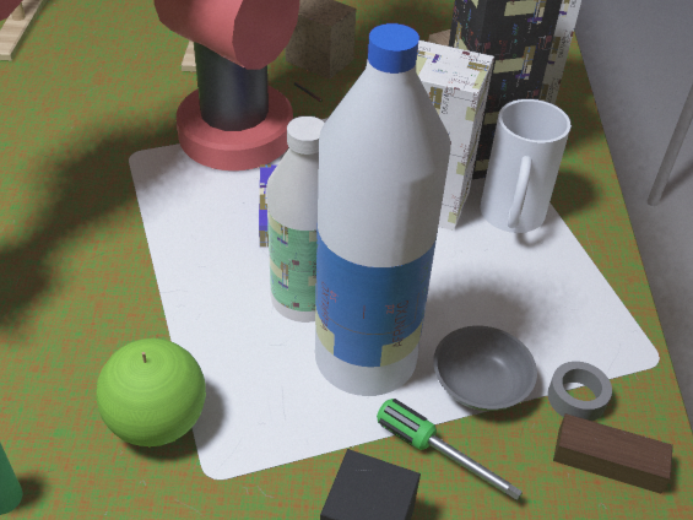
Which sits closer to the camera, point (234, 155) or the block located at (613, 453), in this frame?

block located at (613, 453)

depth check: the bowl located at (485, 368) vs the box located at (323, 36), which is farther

box

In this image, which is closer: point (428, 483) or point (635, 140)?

point (428, 483)

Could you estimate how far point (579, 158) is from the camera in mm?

943

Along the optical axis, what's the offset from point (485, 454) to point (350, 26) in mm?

332

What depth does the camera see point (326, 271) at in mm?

635

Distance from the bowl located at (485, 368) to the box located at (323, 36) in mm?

457

